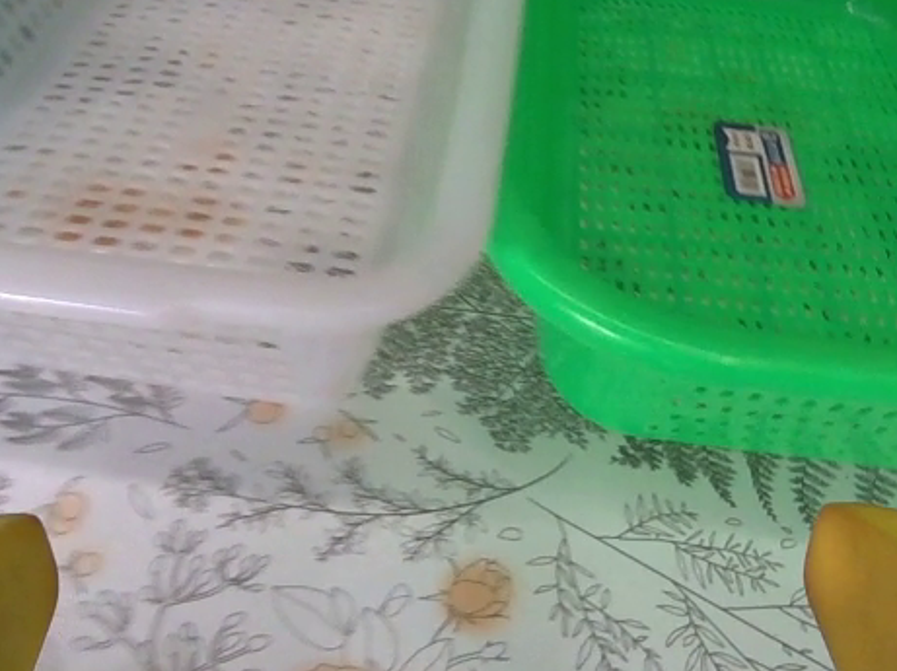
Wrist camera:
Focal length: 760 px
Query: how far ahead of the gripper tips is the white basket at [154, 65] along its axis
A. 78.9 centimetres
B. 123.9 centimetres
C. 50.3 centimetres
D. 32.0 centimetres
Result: D
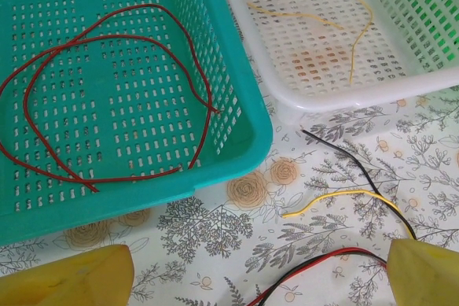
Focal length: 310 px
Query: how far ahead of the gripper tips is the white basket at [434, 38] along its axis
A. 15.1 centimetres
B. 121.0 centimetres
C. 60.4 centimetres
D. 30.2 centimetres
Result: D
